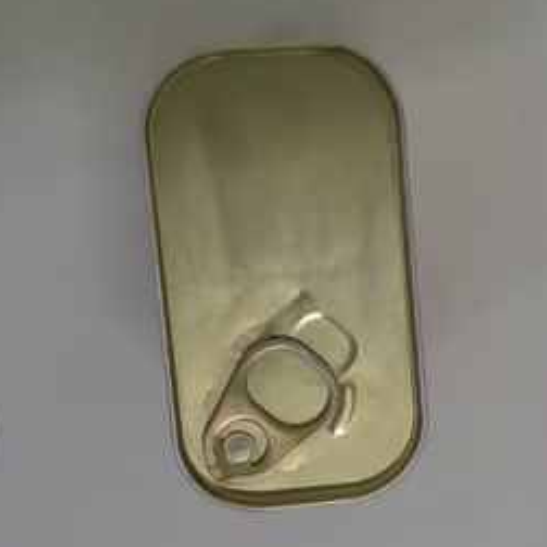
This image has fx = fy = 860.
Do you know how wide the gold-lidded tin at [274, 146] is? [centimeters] 5.4 centimeters wide.
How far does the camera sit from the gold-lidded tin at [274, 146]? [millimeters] 182 millimeters from the camera.
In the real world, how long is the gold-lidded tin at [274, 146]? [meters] My estimate is 0.099 meters.
